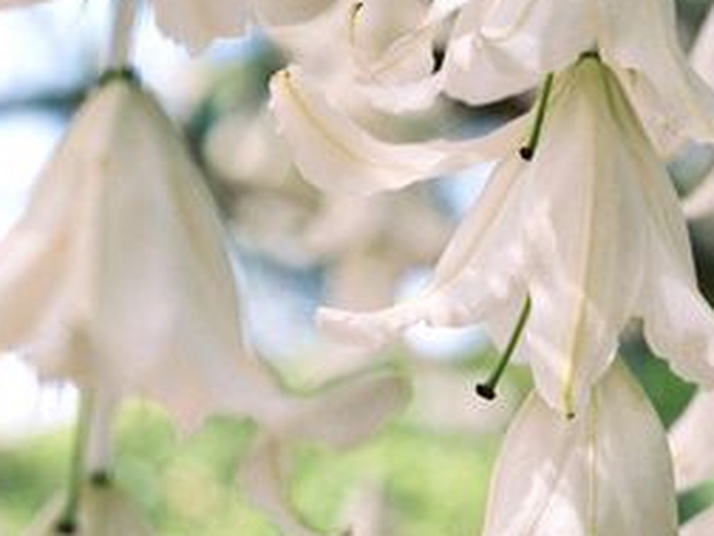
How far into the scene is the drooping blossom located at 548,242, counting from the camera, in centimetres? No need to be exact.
85
